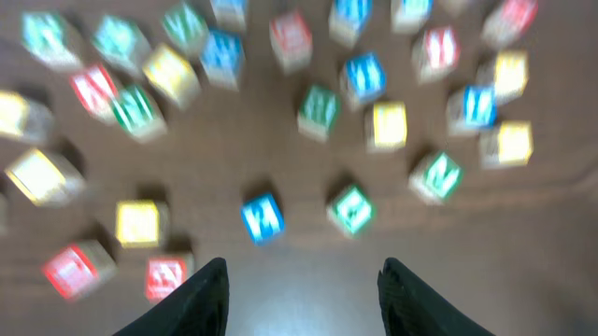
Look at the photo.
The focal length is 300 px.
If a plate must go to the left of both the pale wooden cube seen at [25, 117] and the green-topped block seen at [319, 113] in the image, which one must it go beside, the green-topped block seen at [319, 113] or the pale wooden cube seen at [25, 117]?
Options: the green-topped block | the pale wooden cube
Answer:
the pale wooden cube
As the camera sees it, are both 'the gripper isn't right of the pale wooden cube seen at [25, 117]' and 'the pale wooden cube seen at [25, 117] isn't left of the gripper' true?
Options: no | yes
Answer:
no
